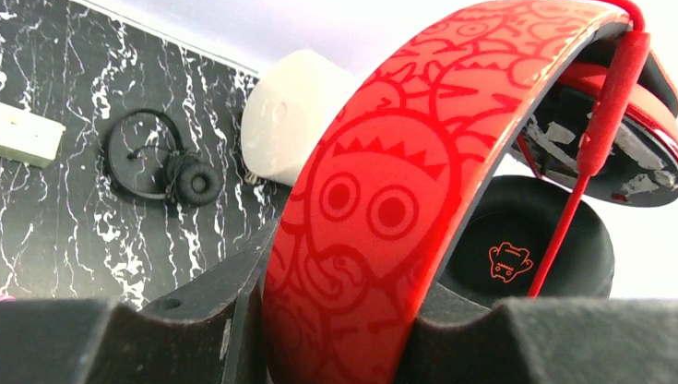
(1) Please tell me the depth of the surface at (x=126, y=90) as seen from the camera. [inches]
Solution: Looks like 24.9 in.
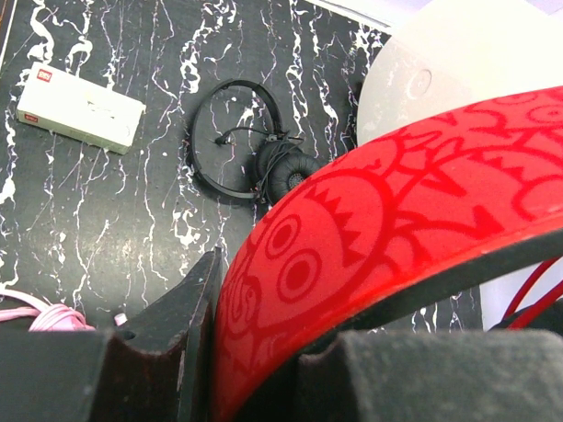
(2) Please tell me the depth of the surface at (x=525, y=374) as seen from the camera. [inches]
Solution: Looks like 1.4 in.
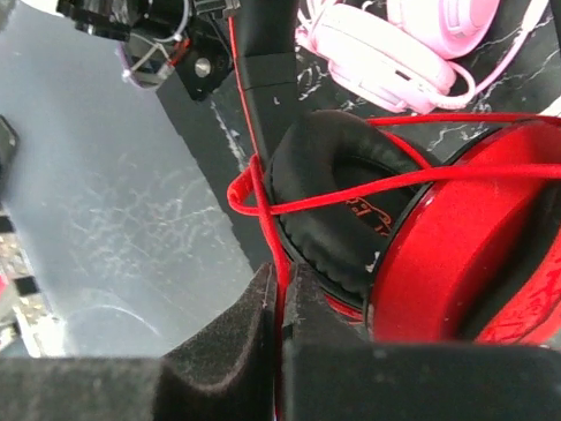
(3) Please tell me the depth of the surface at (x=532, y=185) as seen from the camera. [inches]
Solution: Looks like 5.2 in.
